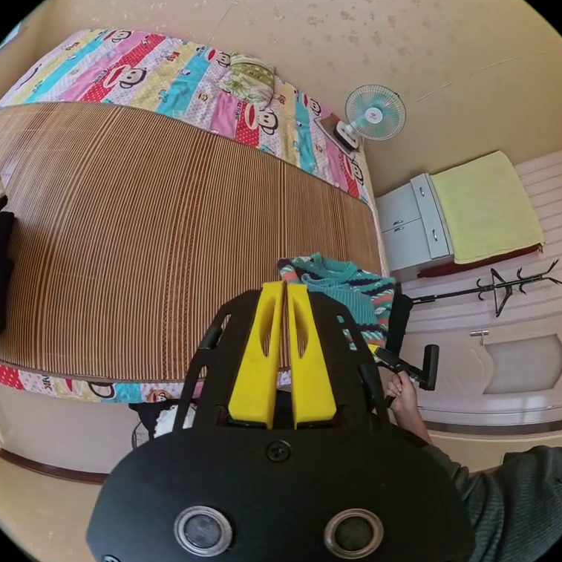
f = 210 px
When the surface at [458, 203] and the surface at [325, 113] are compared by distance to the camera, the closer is the surface at [325, 113].
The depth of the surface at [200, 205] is 0.53m.
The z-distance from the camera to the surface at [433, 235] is 1.55m.
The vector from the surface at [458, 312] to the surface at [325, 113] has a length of 2.11m.
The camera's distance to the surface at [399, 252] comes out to 1.81m.
